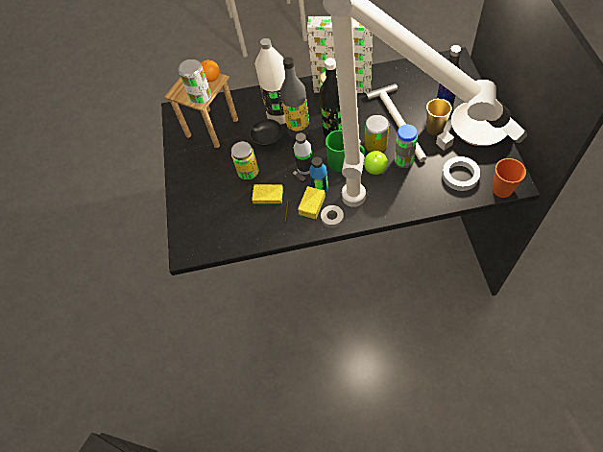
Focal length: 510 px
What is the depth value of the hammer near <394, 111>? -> roughly 1.66 meters
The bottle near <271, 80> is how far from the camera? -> roughly 1.54 meters
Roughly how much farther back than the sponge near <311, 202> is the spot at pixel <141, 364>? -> roughly 0.70 meters
